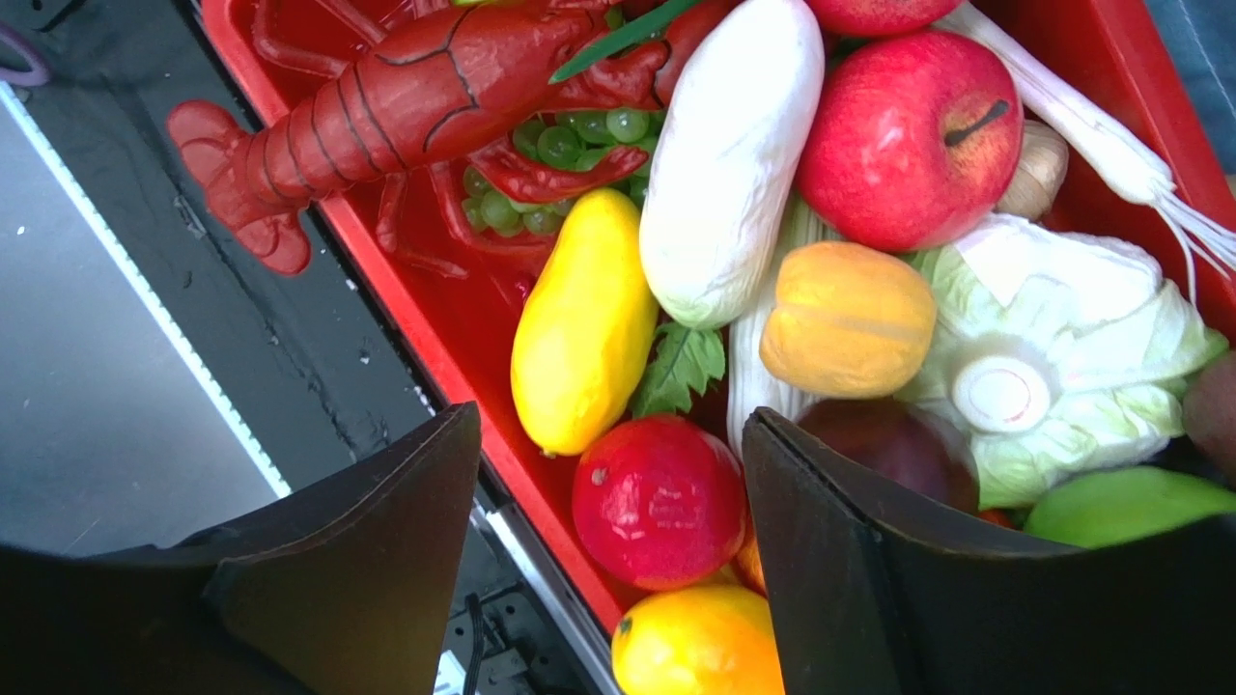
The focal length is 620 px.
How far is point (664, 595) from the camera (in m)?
0.268
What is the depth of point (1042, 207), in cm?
25.1
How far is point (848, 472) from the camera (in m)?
0.099
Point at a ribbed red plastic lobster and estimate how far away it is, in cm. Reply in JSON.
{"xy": [413, 107], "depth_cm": 22.5}
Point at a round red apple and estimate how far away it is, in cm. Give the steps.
Position in the image: (659, 498)
Edge pixels: (638, 419), (680, 586)
Apparent size = √((680 - 638)² + (586 - 419)²) = 172 px
Physical size ≈ 7.1 cm
Distance from the camera = focal length · physical size / apparent size = 620 · 7.1 / 172 = 25.6 cm
